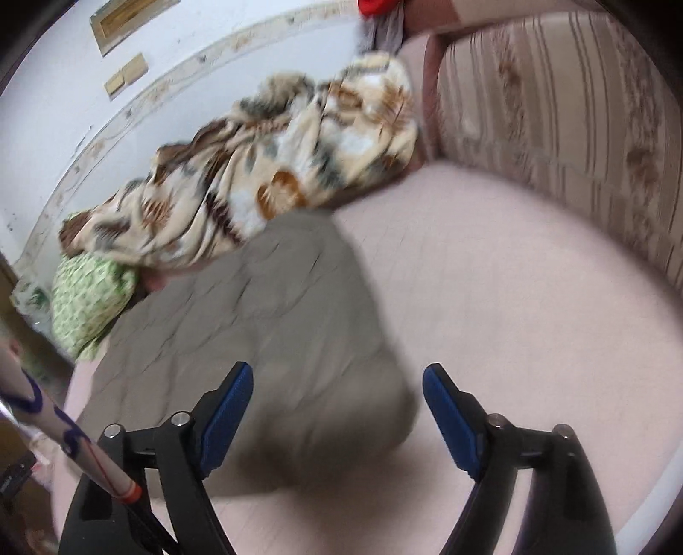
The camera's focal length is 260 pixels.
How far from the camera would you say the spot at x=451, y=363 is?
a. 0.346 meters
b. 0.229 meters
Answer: b.
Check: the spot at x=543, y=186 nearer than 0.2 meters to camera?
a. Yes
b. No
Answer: b.
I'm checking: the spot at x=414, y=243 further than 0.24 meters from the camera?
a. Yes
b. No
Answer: a.
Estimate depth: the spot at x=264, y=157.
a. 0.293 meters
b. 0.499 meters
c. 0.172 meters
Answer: b.
